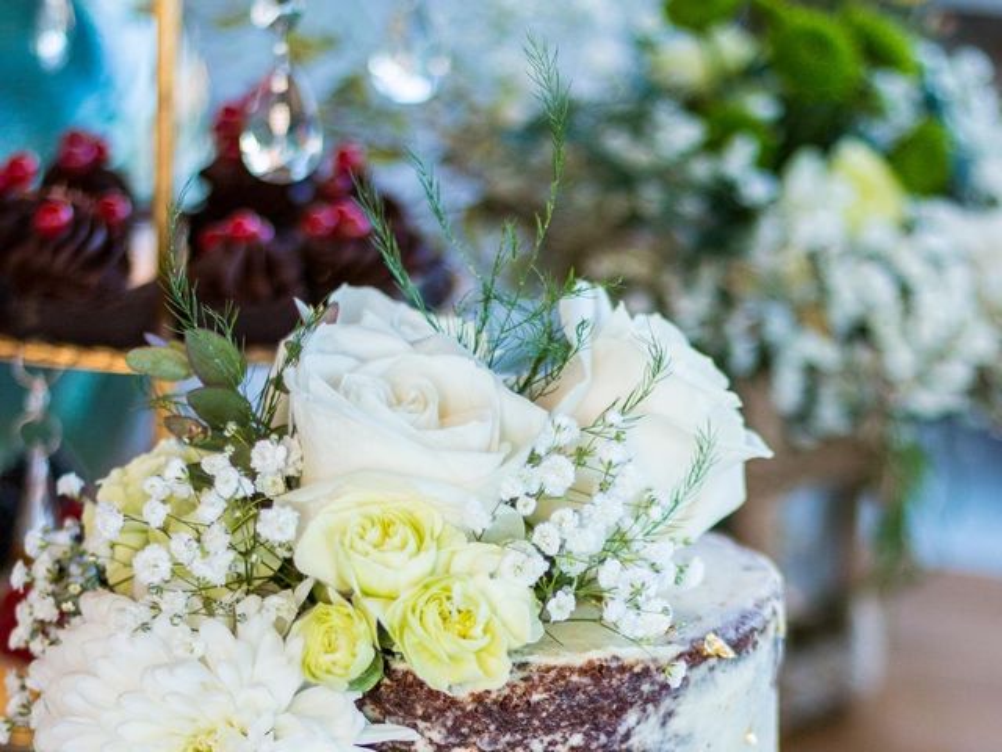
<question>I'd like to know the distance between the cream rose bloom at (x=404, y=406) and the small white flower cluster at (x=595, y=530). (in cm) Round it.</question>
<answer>7</answer>
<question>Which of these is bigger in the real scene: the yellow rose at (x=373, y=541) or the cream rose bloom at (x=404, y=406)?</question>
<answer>cream rose bloom</answer>
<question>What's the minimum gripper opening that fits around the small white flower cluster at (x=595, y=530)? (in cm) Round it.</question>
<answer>5</answer>
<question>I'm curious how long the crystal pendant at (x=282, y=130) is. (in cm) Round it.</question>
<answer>4</answer>
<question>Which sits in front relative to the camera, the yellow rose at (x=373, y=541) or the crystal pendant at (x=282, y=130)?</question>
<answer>yellow rose</answer>
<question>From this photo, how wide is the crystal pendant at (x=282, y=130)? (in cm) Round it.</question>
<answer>3</answer>
